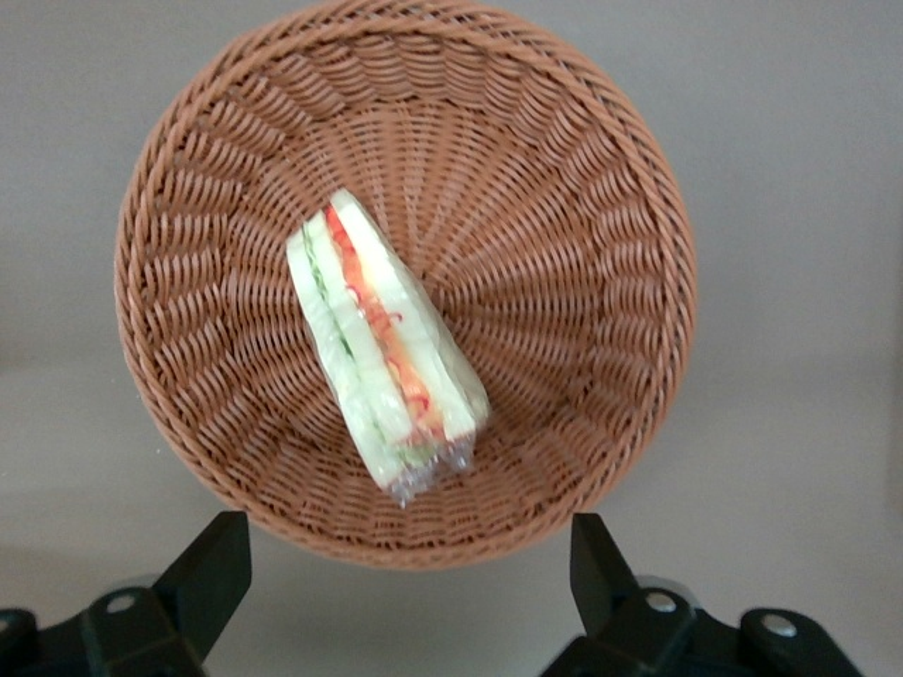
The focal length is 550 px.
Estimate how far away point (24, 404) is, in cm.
34.5
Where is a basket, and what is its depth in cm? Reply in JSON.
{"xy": [594, 254], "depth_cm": 31.1}
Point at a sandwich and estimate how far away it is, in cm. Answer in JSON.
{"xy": [381, 346], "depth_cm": 23.7}
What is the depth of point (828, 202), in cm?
31.5
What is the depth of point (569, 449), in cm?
31.7
